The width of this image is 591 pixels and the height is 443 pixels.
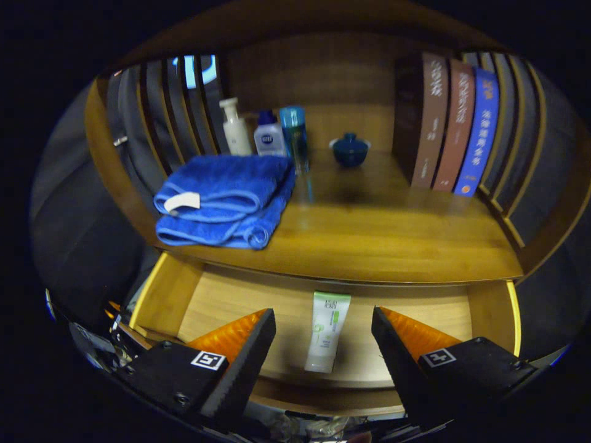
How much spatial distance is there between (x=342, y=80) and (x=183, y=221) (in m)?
0.469

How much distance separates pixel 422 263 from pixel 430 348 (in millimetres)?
132

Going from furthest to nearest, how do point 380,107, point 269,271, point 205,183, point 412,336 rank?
point 380,107, point 205,183, point 269,271, point 412,336

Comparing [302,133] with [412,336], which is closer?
[412,336]

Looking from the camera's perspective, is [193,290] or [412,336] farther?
[193,290]

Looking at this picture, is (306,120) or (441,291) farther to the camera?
(306,120)

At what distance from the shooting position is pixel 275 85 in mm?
396

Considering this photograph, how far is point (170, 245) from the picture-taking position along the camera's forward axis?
262 mm

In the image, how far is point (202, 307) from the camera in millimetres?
291

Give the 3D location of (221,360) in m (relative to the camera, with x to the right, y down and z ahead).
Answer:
(-0.038, 0.073, 0.068)

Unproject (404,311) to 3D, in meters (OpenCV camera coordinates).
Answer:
(0.155, 0.150, 0.235)

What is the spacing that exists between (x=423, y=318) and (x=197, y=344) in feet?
0.938

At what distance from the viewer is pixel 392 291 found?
0.865 ft

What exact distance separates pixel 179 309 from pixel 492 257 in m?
0.485

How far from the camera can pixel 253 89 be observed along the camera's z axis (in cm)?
41.2

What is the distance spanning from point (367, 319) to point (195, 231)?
0.275 m

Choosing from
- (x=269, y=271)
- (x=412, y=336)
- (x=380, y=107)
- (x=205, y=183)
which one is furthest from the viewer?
(x=380, y=107)

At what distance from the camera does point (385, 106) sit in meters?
0.375

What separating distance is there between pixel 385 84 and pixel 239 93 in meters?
0.369

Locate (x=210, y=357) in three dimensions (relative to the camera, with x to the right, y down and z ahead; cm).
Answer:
(-4.5, 7.3, 6.8)

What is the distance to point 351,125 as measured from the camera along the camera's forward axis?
0.441 meters

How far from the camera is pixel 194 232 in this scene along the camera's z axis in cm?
24.9

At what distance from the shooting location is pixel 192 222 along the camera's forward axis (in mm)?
262
